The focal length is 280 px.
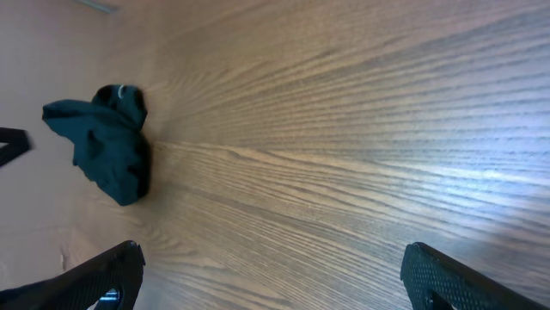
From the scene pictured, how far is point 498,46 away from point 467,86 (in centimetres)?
3.4

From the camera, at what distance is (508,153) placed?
0.659 ft

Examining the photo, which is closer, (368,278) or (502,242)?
(502,242)

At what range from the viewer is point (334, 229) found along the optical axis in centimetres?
28.2

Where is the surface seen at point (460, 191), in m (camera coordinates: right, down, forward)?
(0.147, 0.030, 0.217)

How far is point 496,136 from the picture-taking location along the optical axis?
0.207 m

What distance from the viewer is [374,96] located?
0.272m

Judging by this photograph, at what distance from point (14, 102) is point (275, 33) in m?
0.776

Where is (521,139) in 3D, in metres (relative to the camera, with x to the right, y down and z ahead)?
(0.178, -0.010, 0.197)

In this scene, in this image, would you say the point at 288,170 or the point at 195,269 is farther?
the point at 195,269

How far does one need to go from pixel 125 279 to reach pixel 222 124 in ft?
1.145

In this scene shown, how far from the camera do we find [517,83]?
0.202 meters

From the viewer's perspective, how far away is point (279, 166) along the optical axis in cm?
33.8

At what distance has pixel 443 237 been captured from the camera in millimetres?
220

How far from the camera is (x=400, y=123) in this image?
25.3 centimetres

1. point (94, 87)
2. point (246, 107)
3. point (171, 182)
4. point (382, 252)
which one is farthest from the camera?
point (94, 87)

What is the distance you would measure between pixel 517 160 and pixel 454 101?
0.062 metres
